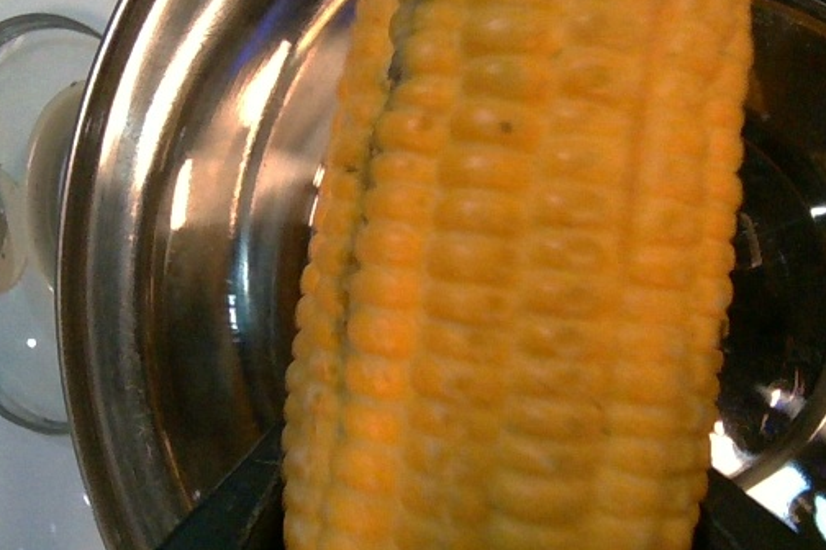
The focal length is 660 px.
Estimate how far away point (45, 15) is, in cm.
35.2
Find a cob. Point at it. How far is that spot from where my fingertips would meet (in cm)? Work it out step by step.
Where the fingertips would meet: at (459, 431), depth ≈ 10.0 cm
Cob: at (525, 295), depth ≈ 6.2 cm
Forward = object depth - fingertip depth = 6.2 - 10.0 = -3.8 cm
Right of the fingertips ≈ 0.3 cm
Down from the fingertips ≈ -2.1 cm
Total distance = √(forward² + right² + down²) = √((-3.8)² + 0.3² + (-2.1)²) = 4.4 cm
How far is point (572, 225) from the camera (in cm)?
6.2
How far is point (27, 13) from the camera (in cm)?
35.8
